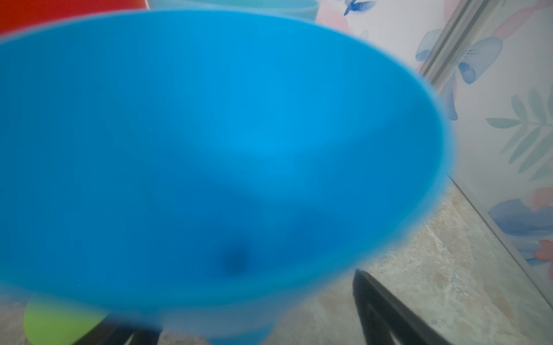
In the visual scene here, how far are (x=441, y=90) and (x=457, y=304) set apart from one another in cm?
34.9

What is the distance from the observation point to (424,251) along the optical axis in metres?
0.20

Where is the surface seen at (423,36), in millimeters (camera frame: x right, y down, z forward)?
(294, -235, 356)

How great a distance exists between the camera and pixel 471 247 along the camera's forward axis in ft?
0.67

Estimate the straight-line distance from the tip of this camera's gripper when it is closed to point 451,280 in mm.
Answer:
197

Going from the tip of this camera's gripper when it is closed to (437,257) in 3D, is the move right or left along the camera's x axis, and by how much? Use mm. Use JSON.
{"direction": "right", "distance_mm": 173}

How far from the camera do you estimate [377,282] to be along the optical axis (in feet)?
0.26

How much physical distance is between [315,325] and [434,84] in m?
0.45

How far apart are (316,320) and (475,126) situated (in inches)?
14.37

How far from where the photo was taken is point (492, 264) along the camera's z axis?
7.56 inches

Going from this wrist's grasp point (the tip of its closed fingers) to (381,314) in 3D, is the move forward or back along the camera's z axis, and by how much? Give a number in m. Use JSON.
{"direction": "back", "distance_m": 0.021}

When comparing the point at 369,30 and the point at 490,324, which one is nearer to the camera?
the point at 490,324

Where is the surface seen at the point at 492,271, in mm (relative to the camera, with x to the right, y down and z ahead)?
(222, 89, 188)

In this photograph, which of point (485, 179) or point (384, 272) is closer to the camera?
point (384, 272)

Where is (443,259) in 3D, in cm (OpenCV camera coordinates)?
(17.8, 8.0, 19.2)

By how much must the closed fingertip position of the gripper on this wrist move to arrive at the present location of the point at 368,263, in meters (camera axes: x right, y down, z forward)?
(0.089, 0.022, 0.071)

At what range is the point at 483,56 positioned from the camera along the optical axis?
29.3 centimetres

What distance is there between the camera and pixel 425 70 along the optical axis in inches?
14.71

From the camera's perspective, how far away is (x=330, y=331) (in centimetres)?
14.8

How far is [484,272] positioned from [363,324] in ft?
0.64

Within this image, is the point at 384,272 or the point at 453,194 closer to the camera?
the point at 384,272

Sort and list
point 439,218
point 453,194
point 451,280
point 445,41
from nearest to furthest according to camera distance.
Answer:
point 451,280 < point 439,218 < point 453,194 < point 445,41

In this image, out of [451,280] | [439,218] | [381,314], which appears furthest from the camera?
[439,218]

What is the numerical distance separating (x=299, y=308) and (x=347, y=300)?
1.67 inches

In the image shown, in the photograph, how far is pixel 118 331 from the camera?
6.3 centimetres

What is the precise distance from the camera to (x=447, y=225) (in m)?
0.22
